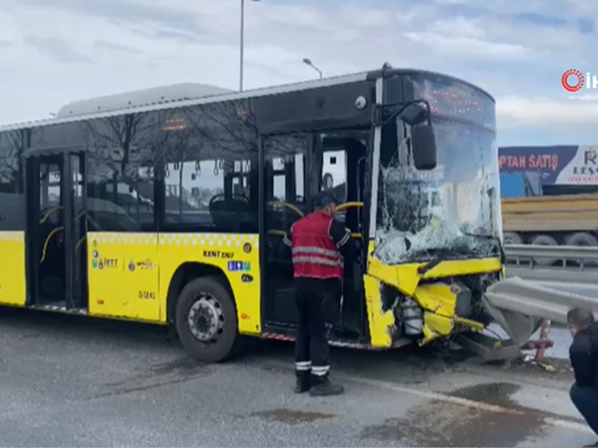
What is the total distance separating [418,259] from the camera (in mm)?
7251

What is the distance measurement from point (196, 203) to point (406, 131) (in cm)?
267

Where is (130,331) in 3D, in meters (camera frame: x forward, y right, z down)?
(10.99, -2.38, 1.53)

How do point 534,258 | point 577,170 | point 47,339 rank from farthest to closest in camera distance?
point 577,170 > point 534,258 > point 47,339

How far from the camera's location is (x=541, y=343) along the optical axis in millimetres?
8074

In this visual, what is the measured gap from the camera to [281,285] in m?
7.98

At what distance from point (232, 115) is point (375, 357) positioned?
313 cm

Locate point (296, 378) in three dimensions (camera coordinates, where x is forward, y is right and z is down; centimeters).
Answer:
(768, -3, 153)

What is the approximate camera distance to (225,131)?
846cm

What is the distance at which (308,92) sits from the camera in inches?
305

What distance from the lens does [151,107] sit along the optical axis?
30.5 feet

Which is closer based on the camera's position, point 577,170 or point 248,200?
point 248,200

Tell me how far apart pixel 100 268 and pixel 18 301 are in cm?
195

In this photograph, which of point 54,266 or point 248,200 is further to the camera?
point 54,266

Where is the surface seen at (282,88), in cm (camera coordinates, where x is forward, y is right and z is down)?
(799, -17, -140)

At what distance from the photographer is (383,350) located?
25.2ft

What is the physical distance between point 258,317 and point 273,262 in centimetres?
61

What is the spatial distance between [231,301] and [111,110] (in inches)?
122

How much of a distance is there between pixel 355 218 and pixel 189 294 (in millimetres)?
2382

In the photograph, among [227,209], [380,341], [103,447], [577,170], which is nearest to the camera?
[103,447]

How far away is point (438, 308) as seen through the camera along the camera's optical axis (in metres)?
7.34

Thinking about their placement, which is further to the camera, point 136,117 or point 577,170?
point 577,170

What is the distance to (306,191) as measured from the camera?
7.71 meters
